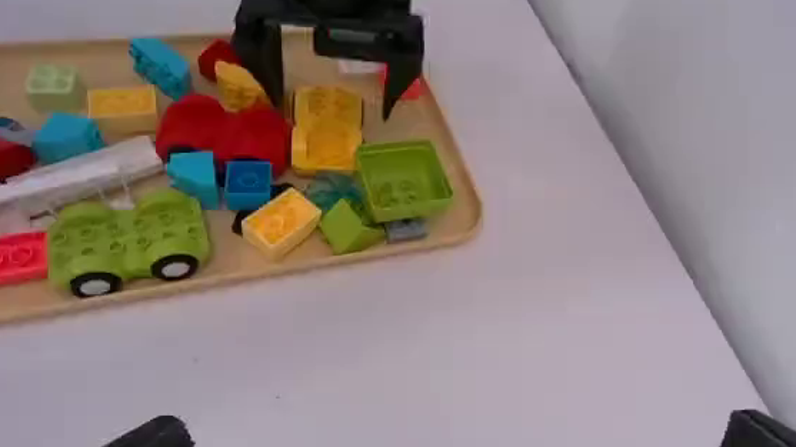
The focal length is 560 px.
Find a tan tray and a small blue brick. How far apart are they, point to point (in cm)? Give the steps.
Tan tray: pixel (466, 209), depth ≈ 47.5 cm
Small blue brick: pixel (249, 186), depth ≈ 41.7 cm
Gap across the image ≈ 16.3 cm
Depth gap = 47.5 - 41.7 = 5.8 cm
Distance = sqrt(gap across the image^2 + depth gap^2) = sqrt(16.3^2 + 5.8^2) = 17.3 cm
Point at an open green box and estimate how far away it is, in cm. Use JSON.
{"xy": [403, 180], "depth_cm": 44.3}
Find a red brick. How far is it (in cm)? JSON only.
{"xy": [20, 256], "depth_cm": 36.3}
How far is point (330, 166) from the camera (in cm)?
44.7
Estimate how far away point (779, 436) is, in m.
0.079
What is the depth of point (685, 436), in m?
0.400
